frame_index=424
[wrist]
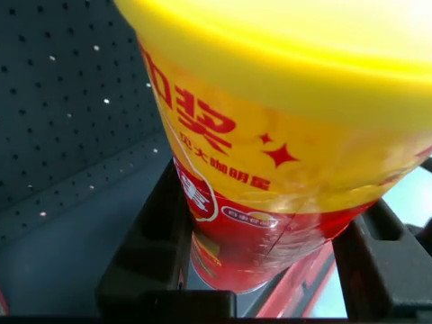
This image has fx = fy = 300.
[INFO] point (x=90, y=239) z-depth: 38.5 cm.
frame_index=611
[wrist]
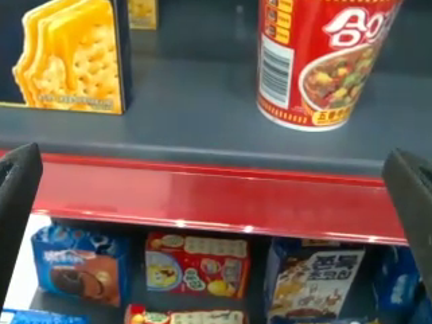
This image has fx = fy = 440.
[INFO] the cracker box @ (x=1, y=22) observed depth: 21.4 cm.
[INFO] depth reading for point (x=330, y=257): 48.6 cm.
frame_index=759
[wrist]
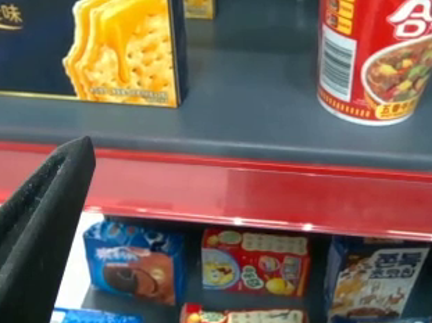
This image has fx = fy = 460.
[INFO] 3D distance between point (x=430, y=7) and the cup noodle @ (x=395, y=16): 1.5 cm.
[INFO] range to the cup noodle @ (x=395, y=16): 18.5 cm.
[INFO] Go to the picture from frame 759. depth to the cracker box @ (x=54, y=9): 22.1 cm.
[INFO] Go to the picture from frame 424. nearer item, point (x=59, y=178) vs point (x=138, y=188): Point (x=59, y=178).
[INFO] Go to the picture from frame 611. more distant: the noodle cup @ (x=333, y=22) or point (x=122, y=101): Point (x=122, y=101).
